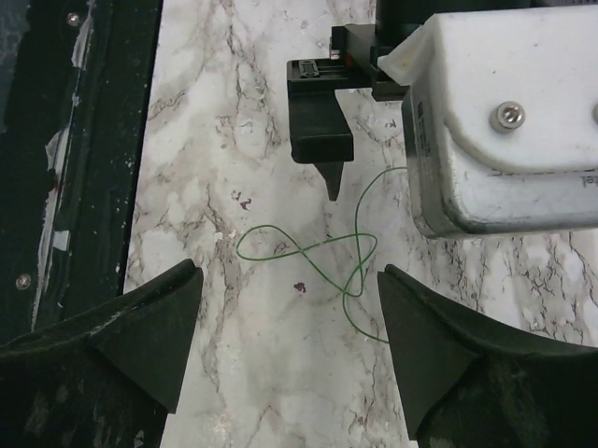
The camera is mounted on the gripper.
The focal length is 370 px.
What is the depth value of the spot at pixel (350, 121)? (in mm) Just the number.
306
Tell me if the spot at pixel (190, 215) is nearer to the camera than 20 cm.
nope
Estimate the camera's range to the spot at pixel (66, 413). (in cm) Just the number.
6.6
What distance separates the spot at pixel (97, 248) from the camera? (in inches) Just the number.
11.7
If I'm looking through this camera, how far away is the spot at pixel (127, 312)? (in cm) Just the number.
9.6
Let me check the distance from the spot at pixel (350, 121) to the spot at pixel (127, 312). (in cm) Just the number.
25.3
